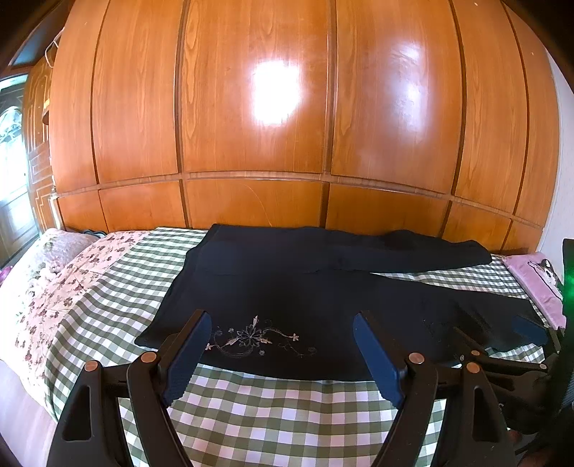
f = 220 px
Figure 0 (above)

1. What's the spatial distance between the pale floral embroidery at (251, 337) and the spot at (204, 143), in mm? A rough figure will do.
492
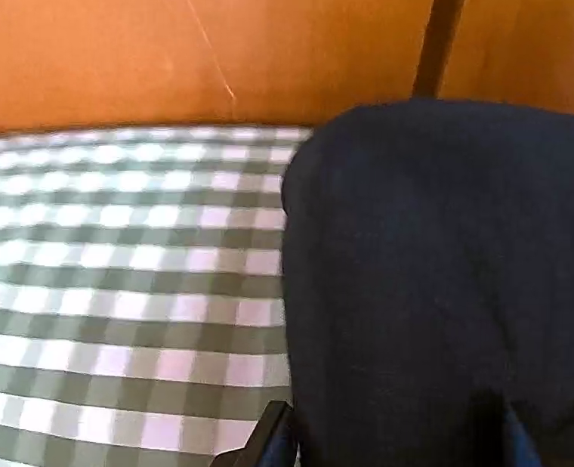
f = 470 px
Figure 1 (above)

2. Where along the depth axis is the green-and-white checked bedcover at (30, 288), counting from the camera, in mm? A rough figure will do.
203
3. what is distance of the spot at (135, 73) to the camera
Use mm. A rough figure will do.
299
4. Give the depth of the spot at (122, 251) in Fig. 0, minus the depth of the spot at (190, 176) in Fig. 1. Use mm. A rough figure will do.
226
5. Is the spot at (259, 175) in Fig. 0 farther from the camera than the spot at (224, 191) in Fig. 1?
yes
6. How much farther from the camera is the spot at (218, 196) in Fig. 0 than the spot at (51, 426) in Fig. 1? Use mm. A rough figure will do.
428
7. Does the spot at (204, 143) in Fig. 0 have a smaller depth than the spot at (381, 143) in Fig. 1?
no
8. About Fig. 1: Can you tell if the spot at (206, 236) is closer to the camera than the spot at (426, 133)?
no
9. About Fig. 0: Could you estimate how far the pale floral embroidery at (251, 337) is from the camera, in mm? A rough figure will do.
297
